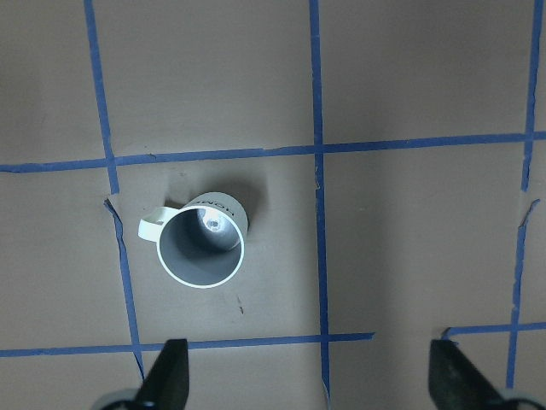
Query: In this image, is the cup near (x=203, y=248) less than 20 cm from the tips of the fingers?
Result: no
